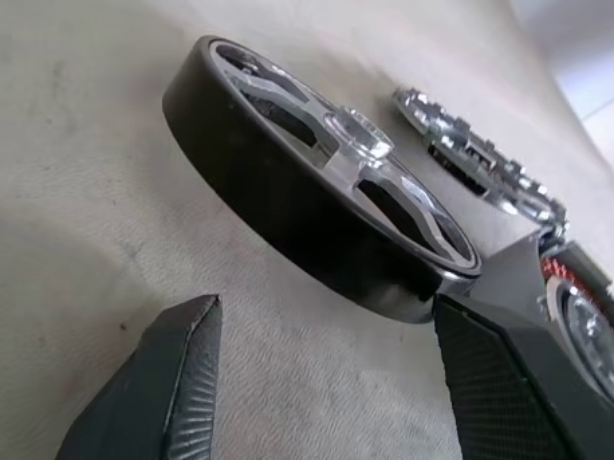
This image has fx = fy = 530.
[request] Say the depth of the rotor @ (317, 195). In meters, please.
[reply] 0.096 m
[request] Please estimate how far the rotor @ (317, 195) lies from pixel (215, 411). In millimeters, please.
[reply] 45 mm
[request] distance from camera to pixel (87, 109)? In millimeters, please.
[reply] 117 mm
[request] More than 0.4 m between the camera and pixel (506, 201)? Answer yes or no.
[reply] no
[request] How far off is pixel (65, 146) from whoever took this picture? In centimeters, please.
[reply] 10.7 cm
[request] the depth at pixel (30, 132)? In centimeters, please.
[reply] 10.3 cm
